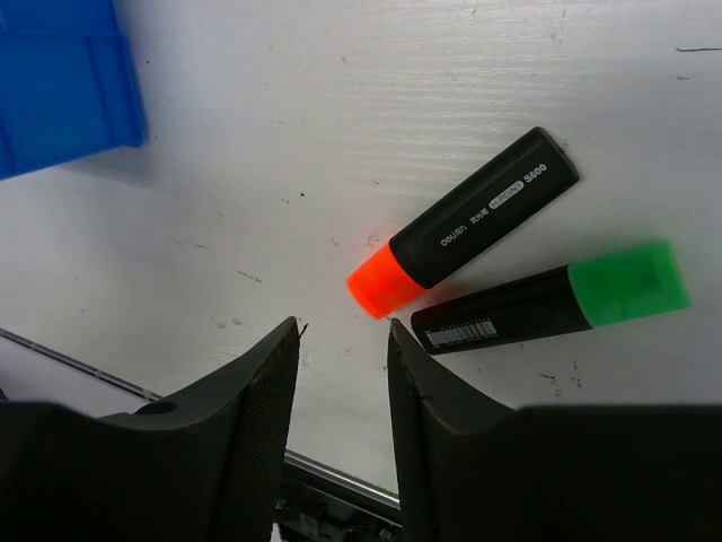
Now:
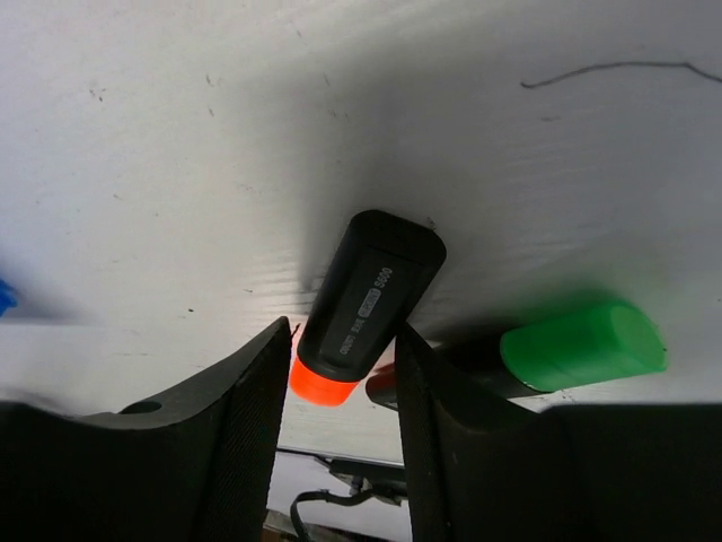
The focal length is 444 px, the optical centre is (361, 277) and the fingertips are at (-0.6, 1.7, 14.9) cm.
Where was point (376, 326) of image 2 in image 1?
[490, 223]
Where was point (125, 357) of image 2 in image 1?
[190, 244]
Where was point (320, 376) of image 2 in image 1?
[401, 268]
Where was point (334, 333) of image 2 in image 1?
[448, 222]
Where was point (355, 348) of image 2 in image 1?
[456, 243]
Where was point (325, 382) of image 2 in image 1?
[400, 276]
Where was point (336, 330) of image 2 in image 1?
[453, 219]
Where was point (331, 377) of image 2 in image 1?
[409, 272]
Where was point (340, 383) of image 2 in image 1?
[412, 282]
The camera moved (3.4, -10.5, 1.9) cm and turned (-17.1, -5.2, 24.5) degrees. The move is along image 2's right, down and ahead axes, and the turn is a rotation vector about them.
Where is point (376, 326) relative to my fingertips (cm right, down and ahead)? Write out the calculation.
In image 1: (490, 223)
Lens distortion: small
Corrected for the turn = (490, 223) rotated by (17.1, 5.2, -24.5) degrees = (481, 12)
Shift in y = 12 − 326 = -314 px
Pixels from centre = 12 − 277 = -265 px
Depth = (focal length × move down − pixels from centre × move ahead) / shift = (444 × (-10.5) − (-265) × 1.9) / (-314) = (-4662 − (-503.5)) / (-314) = -4158.5 / (-314) = 13.2 cm
Right of the camera = (x − centre x) × depth / focal length = (376 − 361) × 13.2 / 444 = 0.4 cm
Down from the camera = (y − centre y) × depth / focal length = (326 − 277) × 13.2 / 444 = 1.5 cm
From the fingertips = (right, down, depth) − fingertips = (0.4, 1.5, 13.2) − (-0.6, 1.7, 14.9) = (1.0, -0.2, -1.7) cm
Would the fingertips close on that exact spot? maybe
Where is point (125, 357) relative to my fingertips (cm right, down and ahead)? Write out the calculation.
In image 1: (190, 244)
Lens distortion: small
Corrected for the turn = (190, 244) rotated by (17.1, 5.2, -24.5) degrees = (201, 180)
Shift in y = 180 − 357 = -177 px
Pixels from centre = 180 − 277 = -97 px
Depth = (focal length × move down − pixels from centre × move ahead) / shift = (444 × (-10.5) − (-97) × 1.9) / (-177) = (-4662 − (-184.3)) / (-177) = -4477.7 / (-177) = 25.3 cm
Right of the camera ≈ -13.6 cm
Down from the camera ≈ 4.6 cm
From the fingertips = (right, down, depth) − fingertips = (-13.6, 4.6, 25.3) − (-0.6, 1.7, 14.9) = (-13.0, 2.9, 10.4) cm
Would the fingertips close on that exact spot? no
